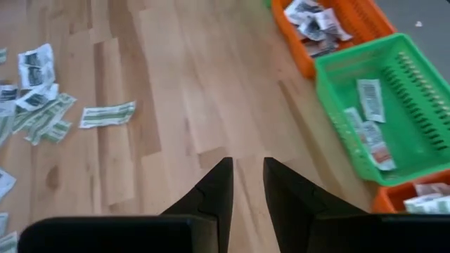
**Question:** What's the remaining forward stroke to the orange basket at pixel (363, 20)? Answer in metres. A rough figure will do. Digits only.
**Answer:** 0.24

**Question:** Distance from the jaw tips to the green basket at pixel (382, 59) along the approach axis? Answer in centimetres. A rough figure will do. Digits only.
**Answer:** 20

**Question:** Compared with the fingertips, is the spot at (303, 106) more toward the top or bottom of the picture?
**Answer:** top

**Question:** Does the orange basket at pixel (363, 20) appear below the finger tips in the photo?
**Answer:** nope

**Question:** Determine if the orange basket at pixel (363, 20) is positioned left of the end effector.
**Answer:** nope

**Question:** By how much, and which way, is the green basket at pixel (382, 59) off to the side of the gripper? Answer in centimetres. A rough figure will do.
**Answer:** 18 to the right

